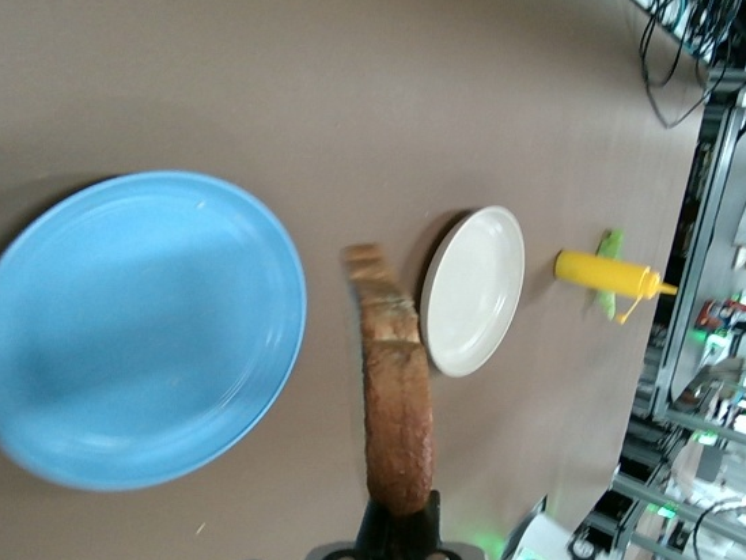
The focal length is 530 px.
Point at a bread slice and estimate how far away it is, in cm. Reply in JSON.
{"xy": [400, 424], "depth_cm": 13.6}
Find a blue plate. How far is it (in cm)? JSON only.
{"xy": [140, 330], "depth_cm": 32.4}
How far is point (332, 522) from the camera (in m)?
0.551
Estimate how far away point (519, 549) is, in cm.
105.0
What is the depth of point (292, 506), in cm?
49.5
